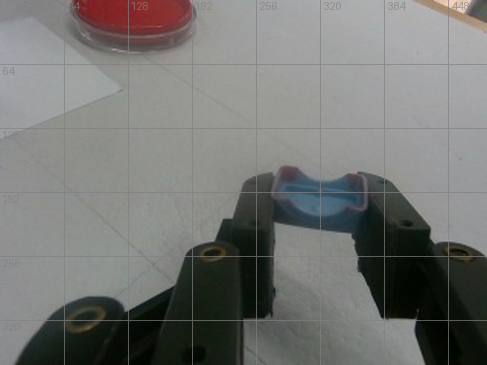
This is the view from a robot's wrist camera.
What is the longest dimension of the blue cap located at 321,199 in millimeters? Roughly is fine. 23 mm
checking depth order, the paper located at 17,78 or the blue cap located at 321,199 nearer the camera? the blue cap
